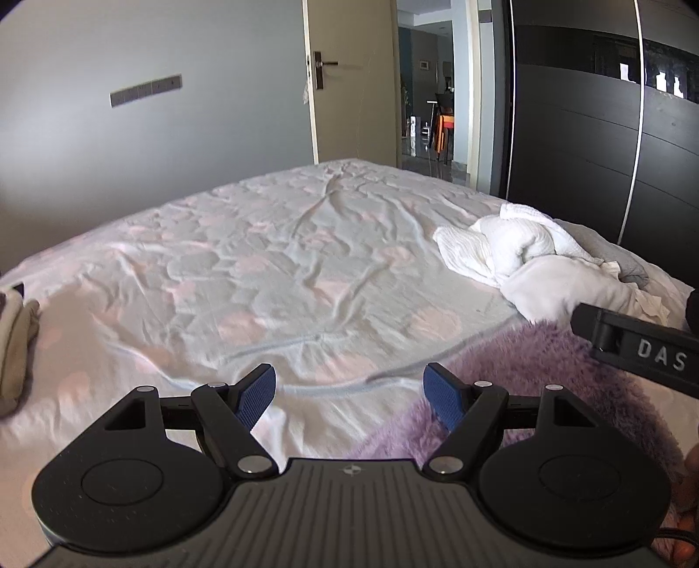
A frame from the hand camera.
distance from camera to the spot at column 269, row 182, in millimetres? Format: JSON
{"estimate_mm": 1124}

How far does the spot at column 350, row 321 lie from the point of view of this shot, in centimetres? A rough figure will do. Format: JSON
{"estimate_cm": 44}

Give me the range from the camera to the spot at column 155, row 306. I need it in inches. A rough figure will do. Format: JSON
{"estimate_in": 19}

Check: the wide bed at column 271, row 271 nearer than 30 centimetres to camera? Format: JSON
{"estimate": false}

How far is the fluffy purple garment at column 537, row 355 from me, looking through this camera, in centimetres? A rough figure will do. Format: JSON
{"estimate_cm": 16}

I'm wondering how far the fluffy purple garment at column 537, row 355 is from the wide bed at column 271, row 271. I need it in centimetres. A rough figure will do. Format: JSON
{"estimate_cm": 48}

